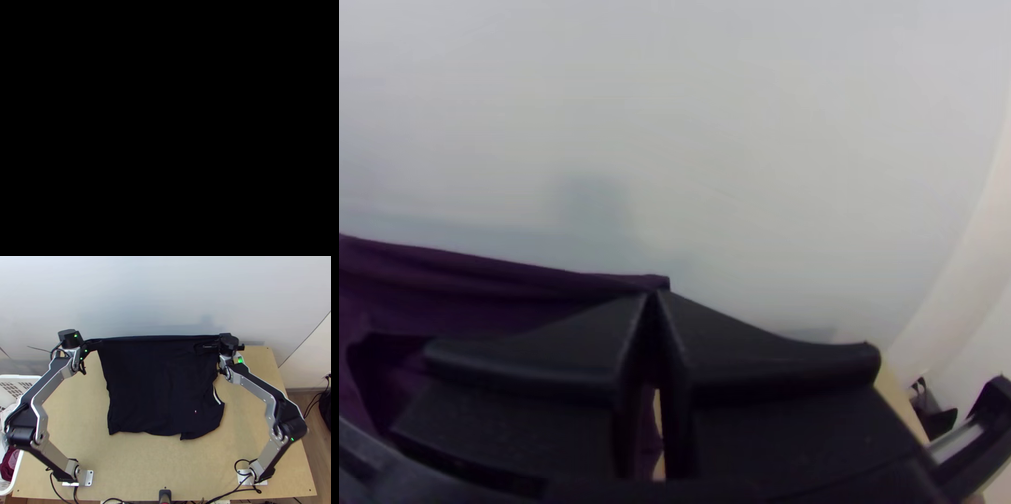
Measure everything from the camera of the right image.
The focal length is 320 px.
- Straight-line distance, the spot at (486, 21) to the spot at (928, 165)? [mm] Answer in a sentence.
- The direct distance between the spot at (486, 21) and the spot at (928, 165) works out to 533 millimeters.
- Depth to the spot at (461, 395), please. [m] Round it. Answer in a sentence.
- From the viewpoint of this photo, the spot at (461, 395) is 0.04 meters away.
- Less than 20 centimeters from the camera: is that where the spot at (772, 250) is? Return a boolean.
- False
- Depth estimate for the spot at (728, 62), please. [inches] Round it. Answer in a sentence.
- The spot at (728, 62) sits 9 inches from the camera.
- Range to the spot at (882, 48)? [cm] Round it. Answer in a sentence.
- The camera sees the spot at (882, 48) at a depth of 23 centimeters.
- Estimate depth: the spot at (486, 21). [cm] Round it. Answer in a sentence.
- The spot at (486, 21) has a depth from the camera of 16 centimeters.
